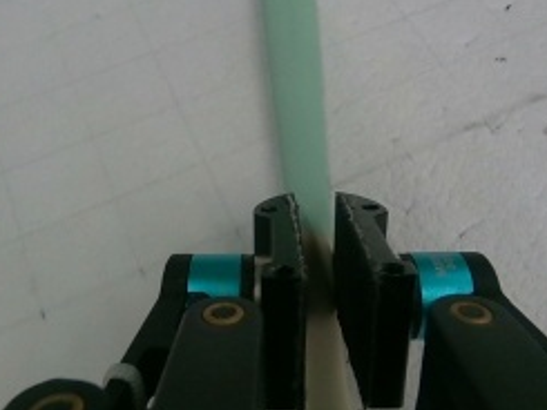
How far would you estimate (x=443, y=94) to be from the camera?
0.130 metres

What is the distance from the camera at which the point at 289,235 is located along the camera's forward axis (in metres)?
0.081

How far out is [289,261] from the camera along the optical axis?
7.5cm

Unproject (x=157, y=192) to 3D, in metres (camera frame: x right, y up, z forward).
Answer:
(-0.028, 0.003, 0.118)

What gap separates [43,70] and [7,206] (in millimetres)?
42

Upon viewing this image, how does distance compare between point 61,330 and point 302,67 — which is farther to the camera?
point 302,67

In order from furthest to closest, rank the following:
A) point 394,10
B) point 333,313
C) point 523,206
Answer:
1. point 394,10
2. point 523,206
3. point 333,313

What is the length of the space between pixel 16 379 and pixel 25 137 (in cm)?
6.1

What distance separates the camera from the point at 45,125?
126 mm

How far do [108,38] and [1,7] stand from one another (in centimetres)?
3.6

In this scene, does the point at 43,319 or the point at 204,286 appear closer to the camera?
the point at 204,286

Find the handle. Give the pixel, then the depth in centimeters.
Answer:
(293, 85), 13.0 centimeters

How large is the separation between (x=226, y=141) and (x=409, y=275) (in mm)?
68

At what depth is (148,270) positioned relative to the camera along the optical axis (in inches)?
4.31

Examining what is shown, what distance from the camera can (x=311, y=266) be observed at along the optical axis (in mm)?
94

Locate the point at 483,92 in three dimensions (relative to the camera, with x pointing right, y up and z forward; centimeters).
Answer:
(5.6, 3.0, 13.0)

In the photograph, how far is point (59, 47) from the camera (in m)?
0.137

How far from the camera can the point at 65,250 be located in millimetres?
111
